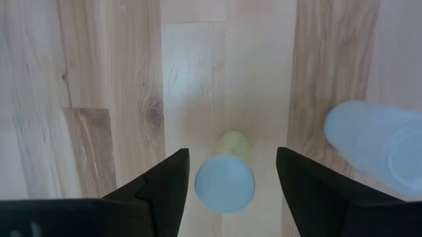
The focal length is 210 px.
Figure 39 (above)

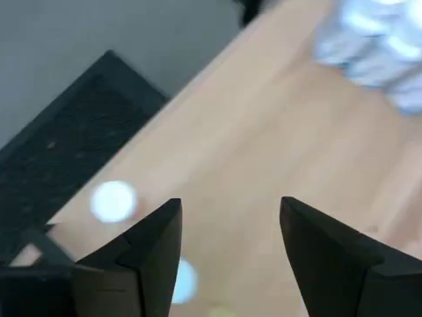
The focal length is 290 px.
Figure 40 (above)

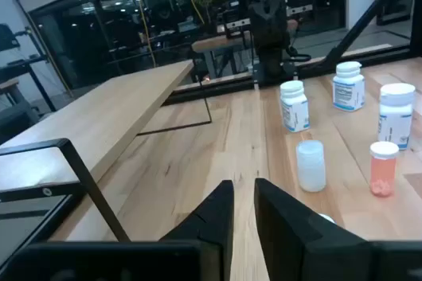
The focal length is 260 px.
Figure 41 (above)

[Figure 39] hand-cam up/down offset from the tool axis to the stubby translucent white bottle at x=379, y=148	up 16 millimetres
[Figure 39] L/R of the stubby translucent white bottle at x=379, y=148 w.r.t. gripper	right
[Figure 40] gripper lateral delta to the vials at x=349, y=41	right 119 millimetres
